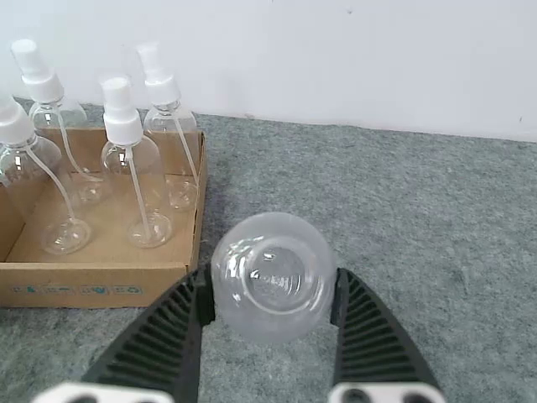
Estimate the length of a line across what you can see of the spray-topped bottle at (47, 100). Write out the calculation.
True size ≈ 14.6 cm
Endpoints: (12, 44), (105, 191)
Size in pixels = √((105 − 12)² + (191 − 44)²) = 174 px
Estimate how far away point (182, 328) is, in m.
0.100
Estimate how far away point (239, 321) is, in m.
0.128
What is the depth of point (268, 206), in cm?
36.3
